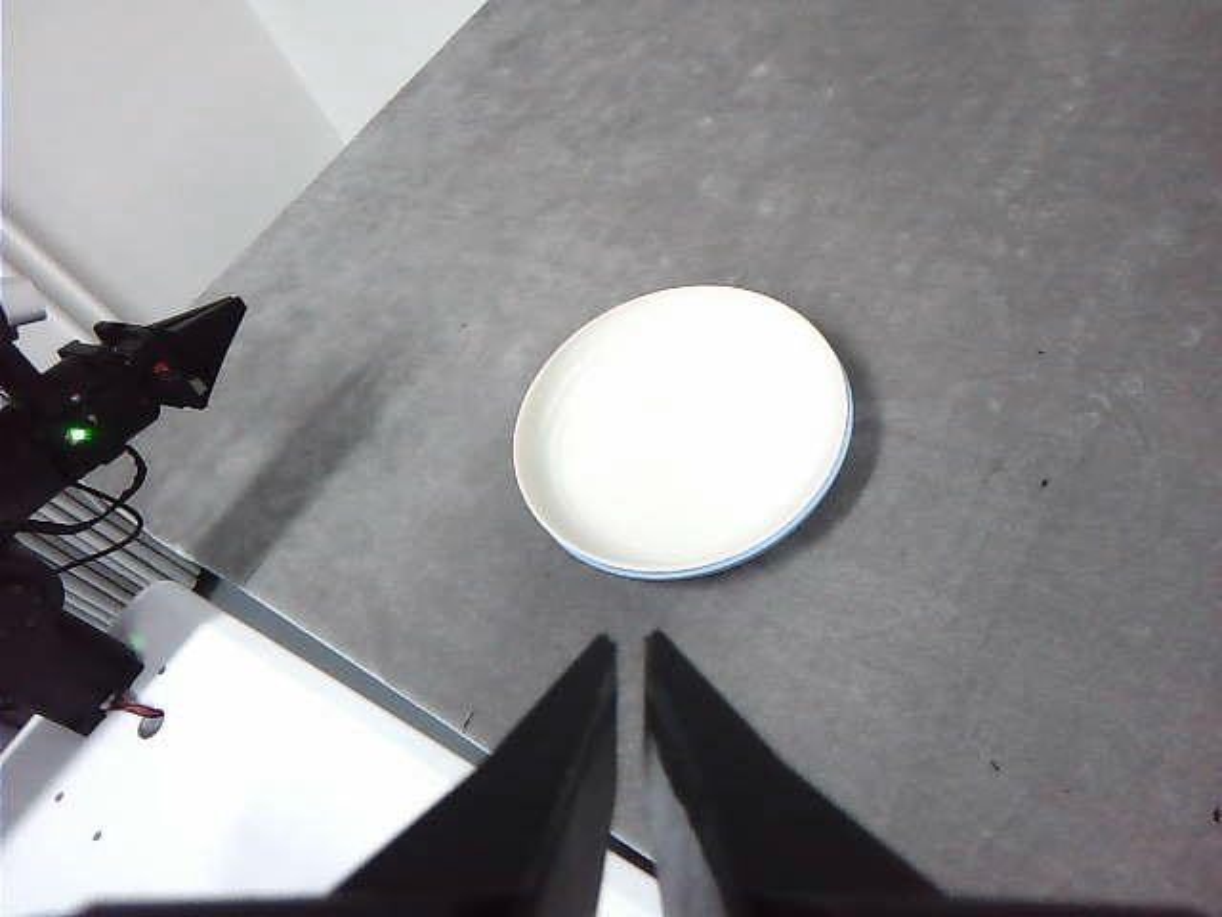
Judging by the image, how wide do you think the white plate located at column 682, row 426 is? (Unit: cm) 19.9 centimeters
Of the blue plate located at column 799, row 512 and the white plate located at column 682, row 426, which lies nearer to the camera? The blue plate
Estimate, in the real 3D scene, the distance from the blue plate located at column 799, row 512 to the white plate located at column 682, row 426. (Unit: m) 0.108 meters
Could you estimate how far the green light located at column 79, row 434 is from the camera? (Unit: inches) 19.3 inches
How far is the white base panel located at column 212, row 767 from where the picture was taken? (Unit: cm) 51.4 centimeters
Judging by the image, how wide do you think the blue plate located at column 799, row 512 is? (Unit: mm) 198 millimeters
